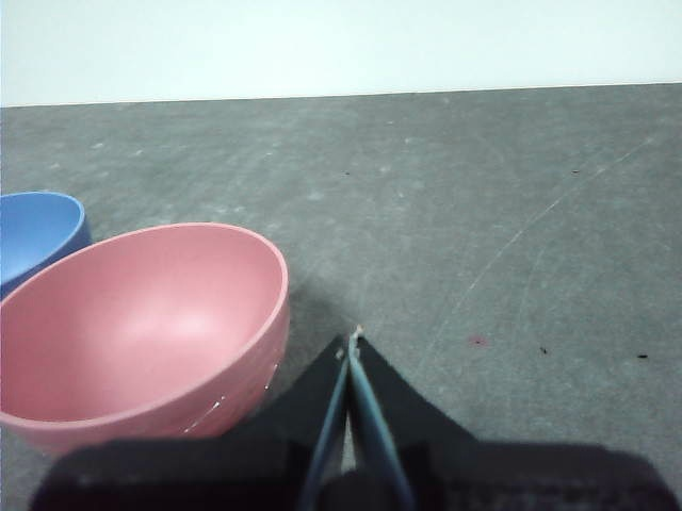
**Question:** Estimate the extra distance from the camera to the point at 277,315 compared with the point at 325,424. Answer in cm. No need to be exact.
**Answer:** Roughly 13 cm

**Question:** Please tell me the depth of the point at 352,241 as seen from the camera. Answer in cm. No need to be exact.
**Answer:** Roughly 40 cm

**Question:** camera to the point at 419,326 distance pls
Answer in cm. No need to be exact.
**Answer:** Roughly 31 cm

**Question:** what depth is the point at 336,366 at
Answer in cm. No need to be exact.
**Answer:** Roughly 11 cm

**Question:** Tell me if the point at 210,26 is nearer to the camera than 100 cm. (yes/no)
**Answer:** Yes

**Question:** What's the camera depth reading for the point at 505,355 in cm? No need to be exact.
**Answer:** Roughly 28 cm

